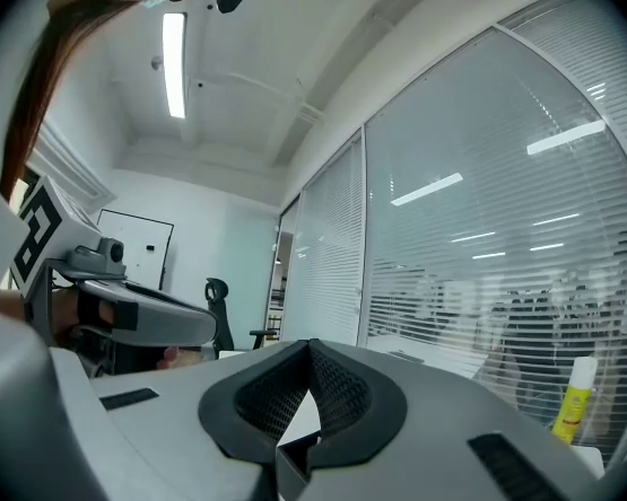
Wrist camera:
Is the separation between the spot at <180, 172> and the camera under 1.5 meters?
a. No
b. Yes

a. No

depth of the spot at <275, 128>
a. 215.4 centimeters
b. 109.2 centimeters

a. 215.4 centimeters

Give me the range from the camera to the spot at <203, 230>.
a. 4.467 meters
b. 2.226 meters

b. 2.226 meters

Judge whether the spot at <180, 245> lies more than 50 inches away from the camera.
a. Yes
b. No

a. Yes

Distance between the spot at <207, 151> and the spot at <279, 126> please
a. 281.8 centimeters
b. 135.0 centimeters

b. 135.0 centimeters

